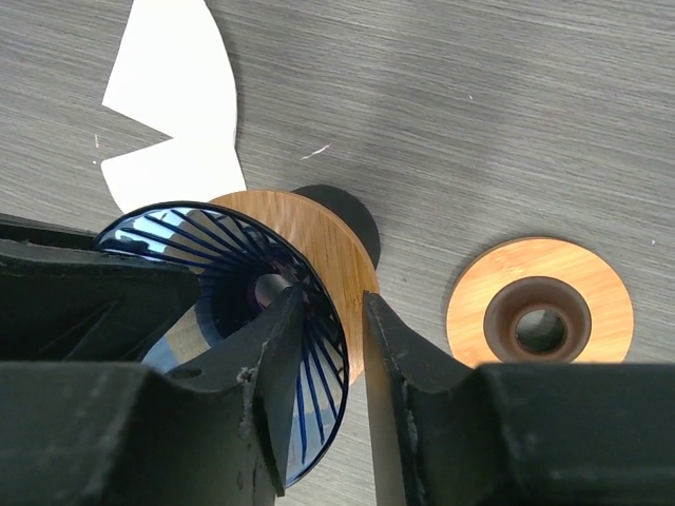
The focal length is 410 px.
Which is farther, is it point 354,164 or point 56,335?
point 354,164

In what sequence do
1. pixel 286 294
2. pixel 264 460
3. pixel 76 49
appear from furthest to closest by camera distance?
1. pixel 76 49
2. pixel 286 294
3. pixel 264 460

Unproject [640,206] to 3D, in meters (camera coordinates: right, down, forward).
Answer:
(0.196, -0.030, 0.265)

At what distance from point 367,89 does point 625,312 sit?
228 millimetres

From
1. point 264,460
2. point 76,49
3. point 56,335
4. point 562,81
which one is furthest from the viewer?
point 76,49

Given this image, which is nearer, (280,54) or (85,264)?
(85,264)

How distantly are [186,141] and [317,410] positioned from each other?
252 mm

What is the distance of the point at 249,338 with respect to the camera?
9.6 centimetres

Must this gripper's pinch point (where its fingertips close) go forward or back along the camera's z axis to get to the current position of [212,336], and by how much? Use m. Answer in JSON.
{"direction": "forward", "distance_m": 0.023}

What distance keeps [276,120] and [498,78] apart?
155 mm

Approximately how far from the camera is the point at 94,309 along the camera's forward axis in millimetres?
118

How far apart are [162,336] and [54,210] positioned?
27.6cm

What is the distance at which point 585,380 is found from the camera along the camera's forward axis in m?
0.033

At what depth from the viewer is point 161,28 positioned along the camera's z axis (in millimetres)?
307

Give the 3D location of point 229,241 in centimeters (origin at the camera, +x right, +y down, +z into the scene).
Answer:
(-3.7, -0.4, 14.1)

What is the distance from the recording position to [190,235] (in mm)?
134

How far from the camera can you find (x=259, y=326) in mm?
104

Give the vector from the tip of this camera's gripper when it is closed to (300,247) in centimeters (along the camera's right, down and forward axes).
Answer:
(-1.3, -2.0, 1.4)

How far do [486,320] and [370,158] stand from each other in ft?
0.458

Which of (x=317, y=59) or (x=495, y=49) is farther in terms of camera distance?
(x=317, y=59)

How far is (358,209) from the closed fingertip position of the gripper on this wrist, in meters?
0.156

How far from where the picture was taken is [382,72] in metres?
0.283

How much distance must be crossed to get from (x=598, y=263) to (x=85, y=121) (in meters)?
0.399

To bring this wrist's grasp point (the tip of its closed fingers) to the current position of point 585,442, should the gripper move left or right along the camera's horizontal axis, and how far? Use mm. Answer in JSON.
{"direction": "right", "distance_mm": 21}

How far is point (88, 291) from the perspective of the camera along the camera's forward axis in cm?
11.5

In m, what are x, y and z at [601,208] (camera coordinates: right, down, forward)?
(0.173, -0.029, 0.270)

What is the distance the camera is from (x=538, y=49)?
261 mm
